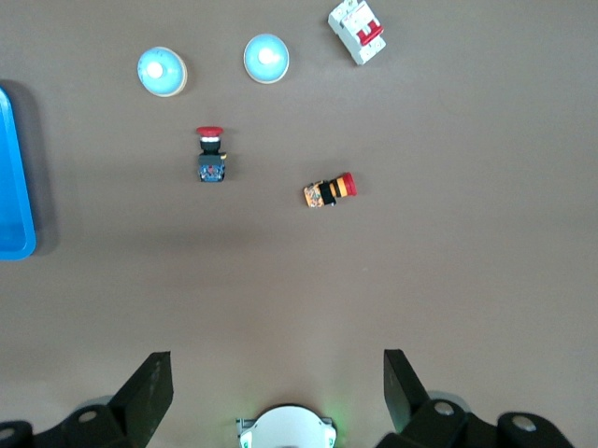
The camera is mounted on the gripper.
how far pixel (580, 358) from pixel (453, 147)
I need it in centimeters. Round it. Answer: 52 cm
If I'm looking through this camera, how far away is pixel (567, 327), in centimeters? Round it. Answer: 68 cm
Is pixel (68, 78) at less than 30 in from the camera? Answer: yes
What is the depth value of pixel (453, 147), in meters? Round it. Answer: 0.57 m
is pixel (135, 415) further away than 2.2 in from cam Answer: yes
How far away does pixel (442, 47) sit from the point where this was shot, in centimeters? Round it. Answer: 52 cm
